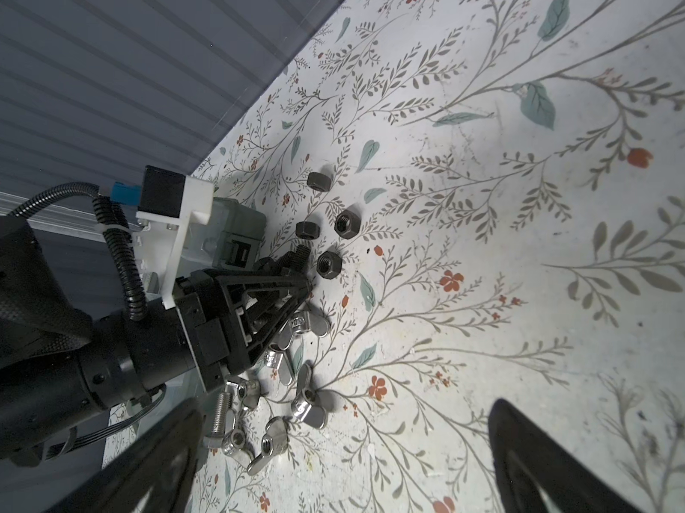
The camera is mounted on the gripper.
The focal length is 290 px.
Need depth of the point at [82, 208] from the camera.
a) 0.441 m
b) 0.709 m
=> b
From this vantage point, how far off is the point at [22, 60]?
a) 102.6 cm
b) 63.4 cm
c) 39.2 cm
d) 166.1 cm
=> c
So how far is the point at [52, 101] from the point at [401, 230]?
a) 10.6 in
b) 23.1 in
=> b
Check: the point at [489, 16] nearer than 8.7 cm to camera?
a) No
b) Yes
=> a
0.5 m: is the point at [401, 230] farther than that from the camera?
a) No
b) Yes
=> a
